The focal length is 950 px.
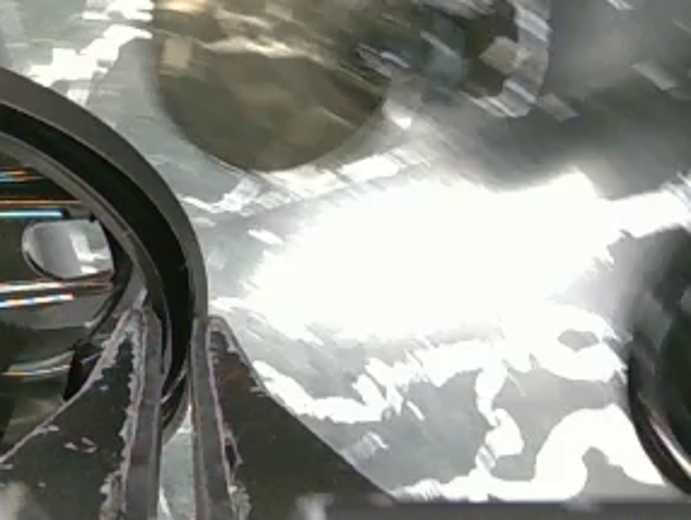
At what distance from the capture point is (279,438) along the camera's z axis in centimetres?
9.5

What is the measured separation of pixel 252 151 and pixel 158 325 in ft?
0.786

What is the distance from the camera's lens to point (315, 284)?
37.4cm

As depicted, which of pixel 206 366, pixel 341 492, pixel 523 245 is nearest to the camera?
pixel 341 492

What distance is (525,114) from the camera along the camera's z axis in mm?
334

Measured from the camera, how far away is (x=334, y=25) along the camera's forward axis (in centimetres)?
35.2

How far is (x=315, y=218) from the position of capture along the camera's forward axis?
36.9cm

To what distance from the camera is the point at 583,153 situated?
0.330m

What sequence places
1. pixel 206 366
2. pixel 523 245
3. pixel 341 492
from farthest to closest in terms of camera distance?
pixel 523 245 → pixel 206 366 → pixel 341 492

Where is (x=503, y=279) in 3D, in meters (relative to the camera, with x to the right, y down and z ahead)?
(0.054, 0.006, 0.347)

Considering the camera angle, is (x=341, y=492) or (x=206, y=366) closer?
(x=341, y=492)

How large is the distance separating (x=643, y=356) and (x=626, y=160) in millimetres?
84

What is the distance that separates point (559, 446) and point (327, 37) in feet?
0.552

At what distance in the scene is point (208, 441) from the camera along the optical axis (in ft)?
0.326

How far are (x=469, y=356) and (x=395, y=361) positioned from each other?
0.093 feet

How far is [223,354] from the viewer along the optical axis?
4.78 inches

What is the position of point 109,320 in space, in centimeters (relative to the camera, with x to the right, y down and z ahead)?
(-4.2, 1.1, 16.6)

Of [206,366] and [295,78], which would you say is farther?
[295,78]

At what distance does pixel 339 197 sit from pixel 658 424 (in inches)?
5.73

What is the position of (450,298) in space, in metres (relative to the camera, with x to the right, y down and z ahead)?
(0.037, 0.014, 0.356)

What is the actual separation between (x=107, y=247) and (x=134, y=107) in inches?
9.60

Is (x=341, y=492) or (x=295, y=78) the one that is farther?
(x=295, y=78)

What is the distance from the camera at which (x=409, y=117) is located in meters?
0.348
